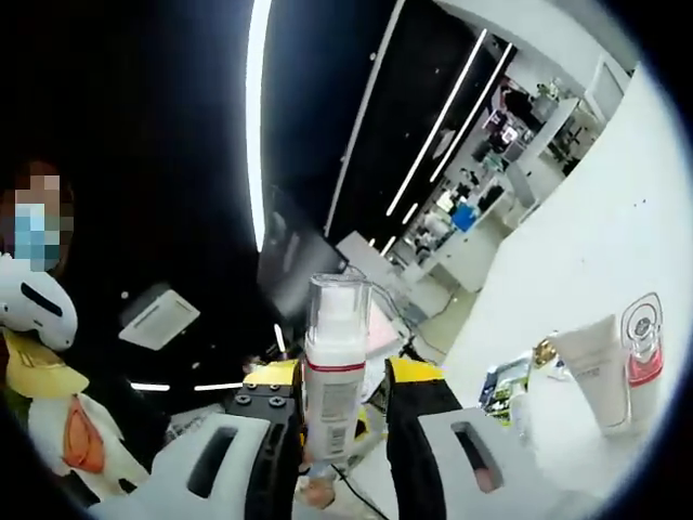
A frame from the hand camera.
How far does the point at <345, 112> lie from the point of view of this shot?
~238.0 cm

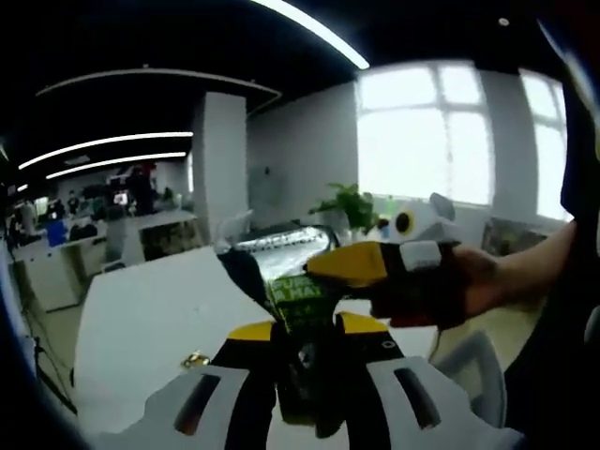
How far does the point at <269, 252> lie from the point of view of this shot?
~13.2 cm

